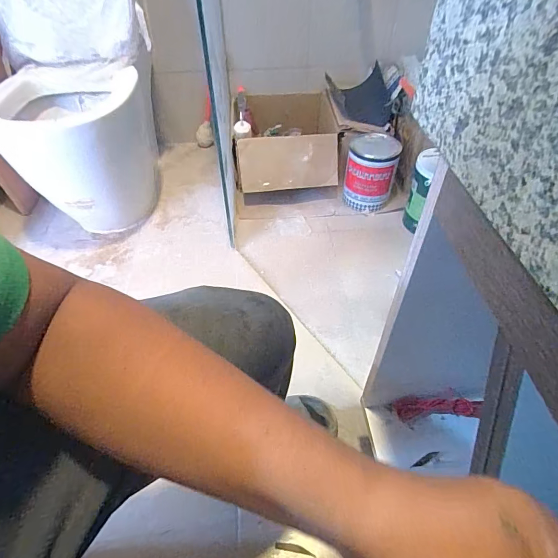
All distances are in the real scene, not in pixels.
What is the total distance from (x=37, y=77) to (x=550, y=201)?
4.557ft

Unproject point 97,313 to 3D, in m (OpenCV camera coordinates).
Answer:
(-0.120, 0.023, 0.247)

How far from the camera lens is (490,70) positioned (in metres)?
0.196

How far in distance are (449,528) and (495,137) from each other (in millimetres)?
189

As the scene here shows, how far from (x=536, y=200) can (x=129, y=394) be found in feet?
0.782

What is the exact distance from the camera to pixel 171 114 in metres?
1.563

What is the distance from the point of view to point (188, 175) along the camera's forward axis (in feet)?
4.748

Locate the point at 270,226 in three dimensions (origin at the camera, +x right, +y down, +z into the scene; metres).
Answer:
(-0.031, -0.180, 1.291)

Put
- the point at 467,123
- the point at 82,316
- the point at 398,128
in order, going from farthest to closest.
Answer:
1. the point at 398,128
2. the point at 82,316
3. the point at 467,123

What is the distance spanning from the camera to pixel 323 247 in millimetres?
1238

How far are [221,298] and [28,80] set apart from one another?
1.182m

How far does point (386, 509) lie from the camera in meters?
0.174

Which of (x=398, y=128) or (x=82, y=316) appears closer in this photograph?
(x=82, y=316)

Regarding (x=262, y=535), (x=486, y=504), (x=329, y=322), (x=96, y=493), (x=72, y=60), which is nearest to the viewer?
(x=486, y=504)

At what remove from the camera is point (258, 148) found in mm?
1278

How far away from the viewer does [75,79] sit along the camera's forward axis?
112.4 centimetres

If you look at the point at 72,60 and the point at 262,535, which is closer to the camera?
the point at 262,535

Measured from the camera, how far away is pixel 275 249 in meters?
1.225

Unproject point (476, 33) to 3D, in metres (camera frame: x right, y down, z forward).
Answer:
(0.108, -0.135, 0.205)

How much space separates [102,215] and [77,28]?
550 mm

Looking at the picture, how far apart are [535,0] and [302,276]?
0.994m

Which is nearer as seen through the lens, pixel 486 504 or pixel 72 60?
pixel 486 504

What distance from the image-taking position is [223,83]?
1470mm
